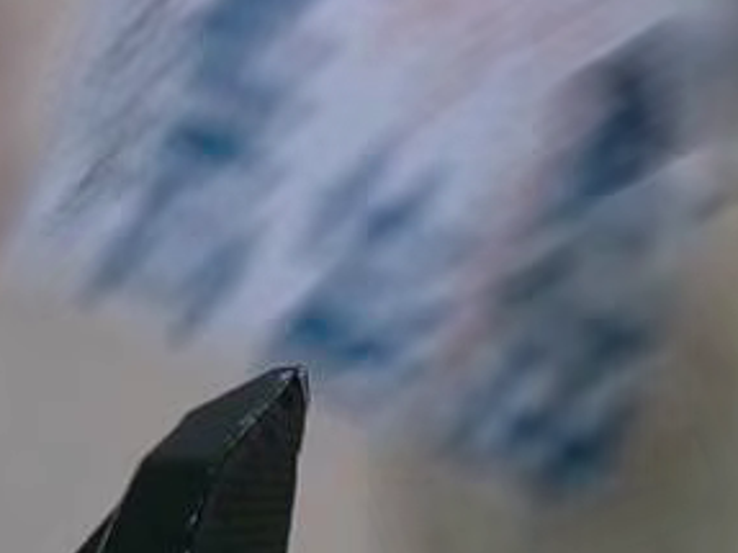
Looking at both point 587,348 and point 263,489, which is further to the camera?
point 587,348

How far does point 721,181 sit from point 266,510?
0.784ft

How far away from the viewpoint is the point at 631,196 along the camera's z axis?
1.004 ft

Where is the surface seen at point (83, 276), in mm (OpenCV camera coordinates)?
(-91, 1, 362)

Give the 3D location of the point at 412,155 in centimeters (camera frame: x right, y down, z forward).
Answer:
(1.4, -3.7, 33.2)

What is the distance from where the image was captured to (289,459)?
0.11 meters

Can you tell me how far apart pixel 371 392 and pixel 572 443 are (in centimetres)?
6.5

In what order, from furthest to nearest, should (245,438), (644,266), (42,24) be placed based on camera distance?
(42,24), (644,266), (245,438)

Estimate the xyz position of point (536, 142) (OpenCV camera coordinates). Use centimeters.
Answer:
(5.1, -4.0, 31.8)

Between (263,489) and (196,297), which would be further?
(196,297)

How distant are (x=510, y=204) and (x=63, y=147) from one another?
5.80 inches

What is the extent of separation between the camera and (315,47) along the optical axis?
340 millimetres

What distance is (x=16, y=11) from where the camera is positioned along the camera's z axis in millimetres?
388

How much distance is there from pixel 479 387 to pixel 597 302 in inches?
1.80

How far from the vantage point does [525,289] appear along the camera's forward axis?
32.3 centimetres

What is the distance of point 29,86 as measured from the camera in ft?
1.25

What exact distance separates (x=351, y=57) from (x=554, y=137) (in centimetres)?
7.0

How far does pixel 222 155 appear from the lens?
349 mm

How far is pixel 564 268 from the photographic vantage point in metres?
0.32

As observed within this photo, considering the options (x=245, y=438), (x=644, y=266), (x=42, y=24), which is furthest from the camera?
(x=42, y=24)

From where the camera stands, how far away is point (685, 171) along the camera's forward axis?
0.975 ft

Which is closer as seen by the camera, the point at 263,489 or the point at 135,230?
the point at 263,489

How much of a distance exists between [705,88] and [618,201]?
0.136 feet
